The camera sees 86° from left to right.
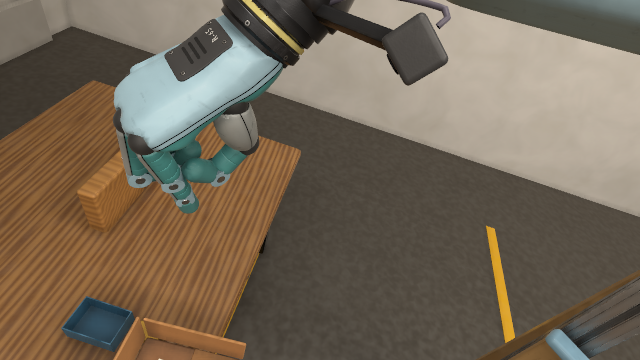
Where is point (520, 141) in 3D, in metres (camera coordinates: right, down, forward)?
(1.733, -0.333, 2.999)

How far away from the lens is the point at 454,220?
8.609ft

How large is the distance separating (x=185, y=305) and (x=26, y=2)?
10.008 ft

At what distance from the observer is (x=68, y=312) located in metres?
0.94

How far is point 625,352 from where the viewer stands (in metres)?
2.16

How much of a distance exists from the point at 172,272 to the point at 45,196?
521mm

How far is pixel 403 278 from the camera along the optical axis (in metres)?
2.16

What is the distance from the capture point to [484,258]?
2429 mm

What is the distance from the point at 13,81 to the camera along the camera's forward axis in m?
2.56

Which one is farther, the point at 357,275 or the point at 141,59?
the point at 141,59

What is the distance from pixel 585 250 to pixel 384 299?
1.86 m

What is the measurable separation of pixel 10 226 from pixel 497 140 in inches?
127.11

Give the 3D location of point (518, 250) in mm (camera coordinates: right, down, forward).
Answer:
(1465, 520, 2562)

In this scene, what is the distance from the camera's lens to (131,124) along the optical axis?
20.2 cm

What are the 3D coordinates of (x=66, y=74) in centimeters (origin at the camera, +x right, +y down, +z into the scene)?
(-200.6, -83.5, 274.7)

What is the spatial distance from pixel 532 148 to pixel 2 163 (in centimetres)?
347.1

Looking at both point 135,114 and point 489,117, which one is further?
point 489,117

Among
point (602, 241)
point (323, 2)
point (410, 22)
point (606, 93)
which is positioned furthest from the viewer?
point (602, 241)

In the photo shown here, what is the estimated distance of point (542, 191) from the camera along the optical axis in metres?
3.16

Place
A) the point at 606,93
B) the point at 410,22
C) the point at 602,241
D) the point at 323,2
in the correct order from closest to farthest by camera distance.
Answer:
the point at 410,22 → the point at 323,2 → the point at 606,93 → the point at 602,241

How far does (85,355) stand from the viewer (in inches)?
34.79

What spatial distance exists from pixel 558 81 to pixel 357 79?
151.8 cm

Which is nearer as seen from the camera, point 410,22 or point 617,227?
point 410,22
